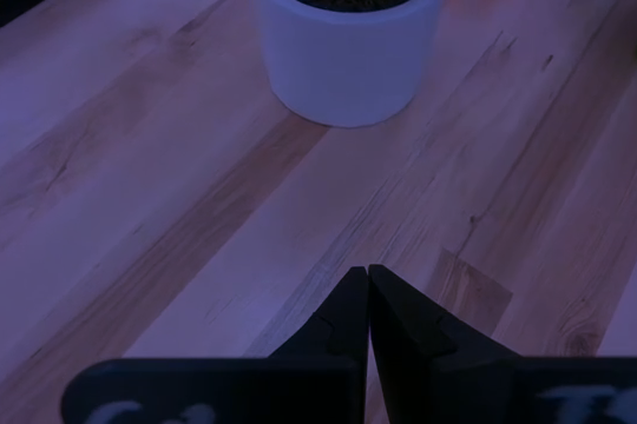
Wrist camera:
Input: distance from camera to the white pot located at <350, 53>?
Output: 17.6 centimeters
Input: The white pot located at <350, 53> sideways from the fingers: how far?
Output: 0.1 centimeters left
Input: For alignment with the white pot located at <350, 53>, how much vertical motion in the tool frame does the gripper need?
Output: 6.6 centimeters up
